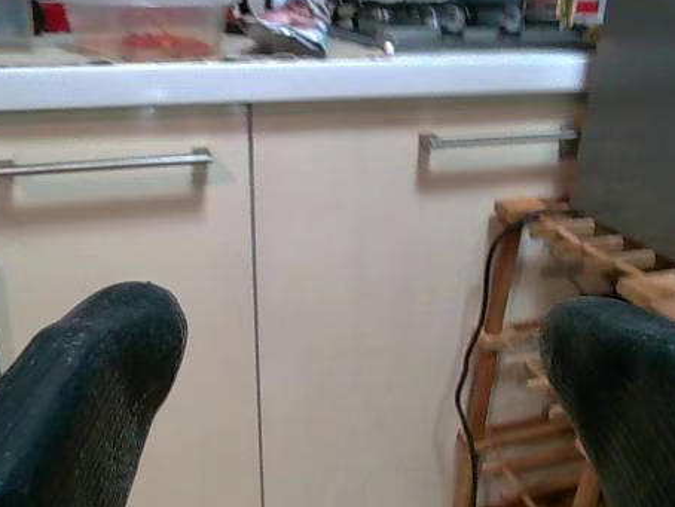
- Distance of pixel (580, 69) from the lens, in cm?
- 65.9 cm
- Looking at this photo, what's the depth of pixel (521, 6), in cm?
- 99.9 cm
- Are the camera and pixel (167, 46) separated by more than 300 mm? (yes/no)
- Yes
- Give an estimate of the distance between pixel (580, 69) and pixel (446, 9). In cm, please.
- 29.0 cm
